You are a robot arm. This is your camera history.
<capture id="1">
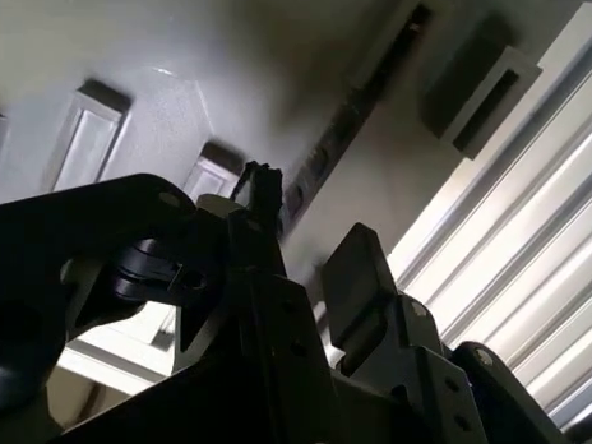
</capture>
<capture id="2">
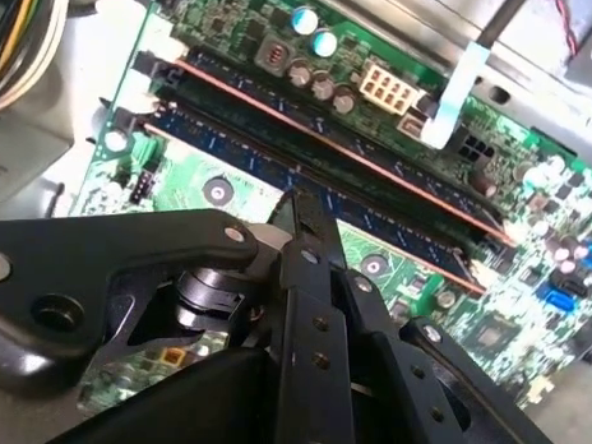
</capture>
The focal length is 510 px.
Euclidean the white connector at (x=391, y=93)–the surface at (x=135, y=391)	18.4 centimeters
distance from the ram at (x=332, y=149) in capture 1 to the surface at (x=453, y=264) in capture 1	8.8 centimeters
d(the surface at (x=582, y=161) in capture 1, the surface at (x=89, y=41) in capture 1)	19.4 centimeters
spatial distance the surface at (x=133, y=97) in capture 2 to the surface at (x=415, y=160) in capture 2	10.8 centimeters
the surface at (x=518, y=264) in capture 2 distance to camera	22.5 centimeters
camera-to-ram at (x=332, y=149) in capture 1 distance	18.1 centimeters
